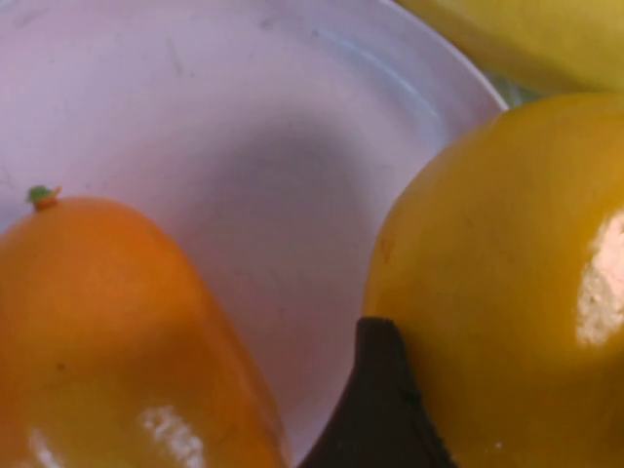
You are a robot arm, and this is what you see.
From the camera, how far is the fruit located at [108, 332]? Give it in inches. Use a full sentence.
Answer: Seen from the camera, the fruit located at [108, 332] lies at a depth of 5 in.
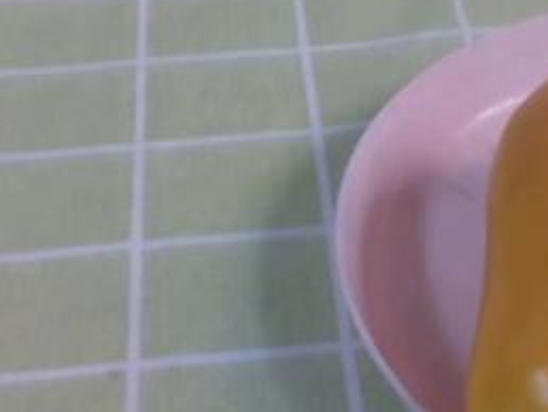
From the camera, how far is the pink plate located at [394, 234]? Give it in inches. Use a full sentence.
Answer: Seen from the camera, the pink plate located at [394, 234] lies at a depth of 12 in.
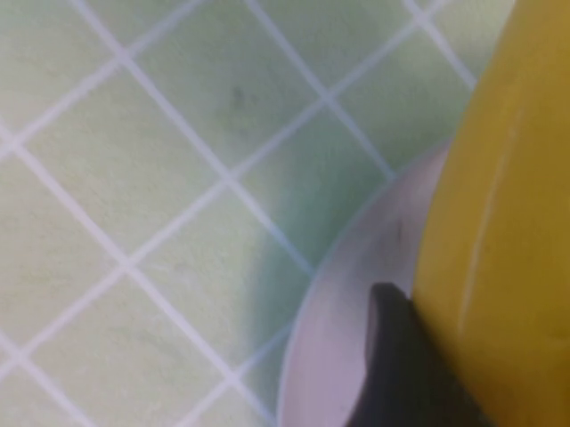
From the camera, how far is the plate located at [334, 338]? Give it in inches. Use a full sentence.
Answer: Seen from the camera, the plate located at [334, 338] lies at a depth of 6 in.
